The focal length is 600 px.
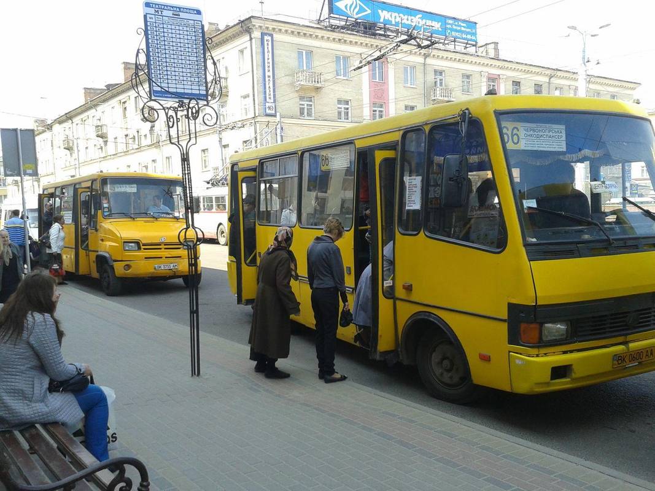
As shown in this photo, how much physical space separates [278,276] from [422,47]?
20.5 metres

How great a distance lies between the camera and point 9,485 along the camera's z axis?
307 cm

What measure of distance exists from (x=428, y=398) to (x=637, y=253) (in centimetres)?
239

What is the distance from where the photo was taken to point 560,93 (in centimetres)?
5400

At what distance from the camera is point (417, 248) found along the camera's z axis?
19.6 feet

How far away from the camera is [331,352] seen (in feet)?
20.9

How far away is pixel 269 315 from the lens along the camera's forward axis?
638cm

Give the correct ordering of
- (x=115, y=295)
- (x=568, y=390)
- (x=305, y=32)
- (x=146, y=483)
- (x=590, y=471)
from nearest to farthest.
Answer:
(x=146, y=483), (x=590, y=471), (x=568, y=390), (x=115, y=295), (x=305, y=32)

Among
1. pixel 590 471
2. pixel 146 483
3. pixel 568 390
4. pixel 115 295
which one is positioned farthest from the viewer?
pixel 115 295

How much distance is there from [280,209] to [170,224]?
5.87 metres

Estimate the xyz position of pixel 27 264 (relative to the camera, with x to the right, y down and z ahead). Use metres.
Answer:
(-6.31, 0.39, 12.65)

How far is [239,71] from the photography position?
42000 mm

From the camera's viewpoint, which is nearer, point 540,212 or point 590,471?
point 590,471

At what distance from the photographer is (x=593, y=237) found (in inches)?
201

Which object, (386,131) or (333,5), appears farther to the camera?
(333,5)

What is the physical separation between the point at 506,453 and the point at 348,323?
2379 mm

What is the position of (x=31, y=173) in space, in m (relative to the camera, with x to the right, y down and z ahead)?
(-5.96, -1.44, 12.12)

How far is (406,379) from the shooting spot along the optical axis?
681cm

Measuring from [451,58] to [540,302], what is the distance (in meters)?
48.2

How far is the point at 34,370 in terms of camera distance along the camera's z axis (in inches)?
142

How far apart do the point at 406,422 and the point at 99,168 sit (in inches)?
2604

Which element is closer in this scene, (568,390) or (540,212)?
(540,212)

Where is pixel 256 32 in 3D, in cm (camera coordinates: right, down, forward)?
(-474, -1431, 4038)
